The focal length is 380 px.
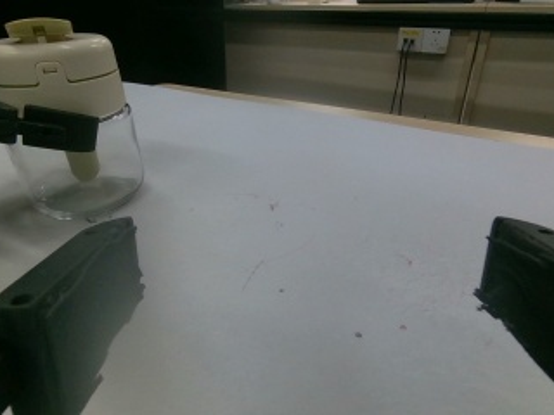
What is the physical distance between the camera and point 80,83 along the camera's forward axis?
23.0cm

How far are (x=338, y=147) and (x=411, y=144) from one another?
7.4 centimetres

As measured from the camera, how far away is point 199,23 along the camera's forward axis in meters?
1.283

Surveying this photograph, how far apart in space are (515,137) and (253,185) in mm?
331

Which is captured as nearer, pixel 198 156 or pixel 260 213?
pixel 260 213

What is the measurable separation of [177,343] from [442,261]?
0.502ft

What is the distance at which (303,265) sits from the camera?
218 mm

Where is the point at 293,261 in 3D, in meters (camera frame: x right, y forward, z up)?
(0.010, 0.221, -0.032)

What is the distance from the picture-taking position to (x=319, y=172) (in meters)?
0.326

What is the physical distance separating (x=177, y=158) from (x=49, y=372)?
31.2cm

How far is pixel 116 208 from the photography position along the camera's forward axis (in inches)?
10.86

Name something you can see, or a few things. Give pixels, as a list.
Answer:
- glass jar (82,163)

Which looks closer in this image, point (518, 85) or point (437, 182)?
point (437, 182)

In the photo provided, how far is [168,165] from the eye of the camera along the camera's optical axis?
13.48 inches

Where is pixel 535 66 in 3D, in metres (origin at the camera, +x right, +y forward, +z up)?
(0.854, 1.239, 0.466)

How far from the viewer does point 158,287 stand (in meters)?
0.204

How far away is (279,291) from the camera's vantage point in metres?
0.200

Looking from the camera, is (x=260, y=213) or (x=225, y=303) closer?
(x=225, y=303)
